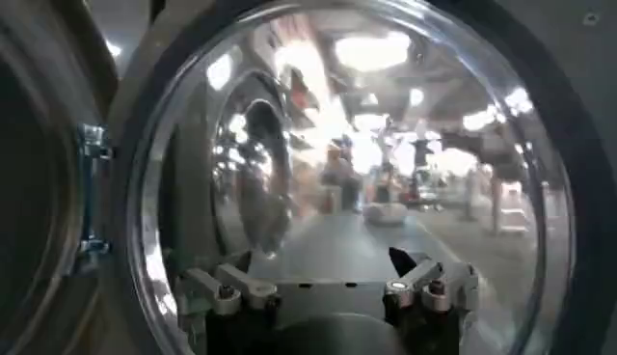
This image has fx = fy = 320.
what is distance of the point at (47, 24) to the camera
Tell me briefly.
315 millimeters or so.
